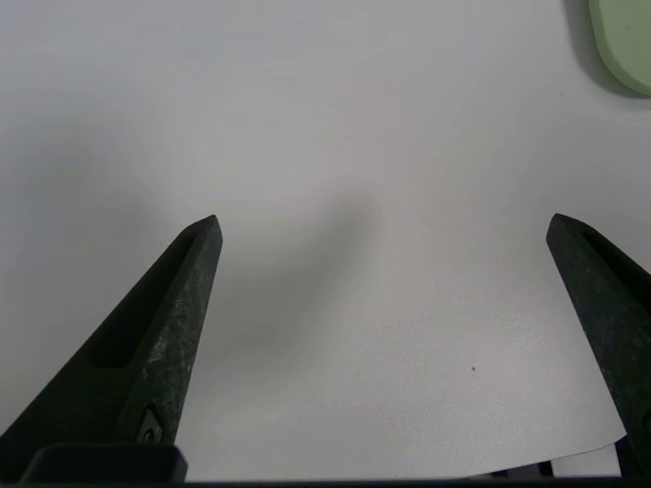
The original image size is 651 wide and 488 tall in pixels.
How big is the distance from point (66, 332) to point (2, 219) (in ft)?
0.215

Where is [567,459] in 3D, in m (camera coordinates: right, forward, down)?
(0.122, 0.212, 0.108)

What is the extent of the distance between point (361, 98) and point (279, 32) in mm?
55

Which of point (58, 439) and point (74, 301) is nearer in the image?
point (58, 439)

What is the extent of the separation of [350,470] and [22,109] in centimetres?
24.5

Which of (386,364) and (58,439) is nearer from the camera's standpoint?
(58,439)

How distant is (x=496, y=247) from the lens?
21.8 cm

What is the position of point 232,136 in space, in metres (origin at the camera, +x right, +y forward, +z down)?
(-0.046, 0.224, -0.055)

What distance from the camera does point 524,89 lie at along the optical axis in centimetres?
22.0

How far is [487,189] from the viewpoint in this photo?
0.719ft

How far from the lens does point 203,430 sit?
0.218 meters

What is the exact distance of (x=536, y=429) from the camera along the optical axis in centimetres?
21.4

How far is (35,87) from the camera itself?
228 mm

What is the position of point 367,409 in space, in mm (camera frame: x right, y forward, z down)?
(21, 216, 82)

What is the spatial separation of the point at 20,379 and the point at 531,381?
25.4cm

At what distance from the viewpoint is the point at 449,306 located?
217mm

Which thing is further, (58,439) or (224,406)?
(224,406)

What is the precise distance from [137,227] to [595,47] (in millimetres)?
254

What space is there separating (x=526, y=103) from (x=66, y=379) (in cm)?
22.8

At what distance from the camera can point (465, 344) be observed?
21.6cm

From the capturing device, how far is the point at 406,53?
223 mm
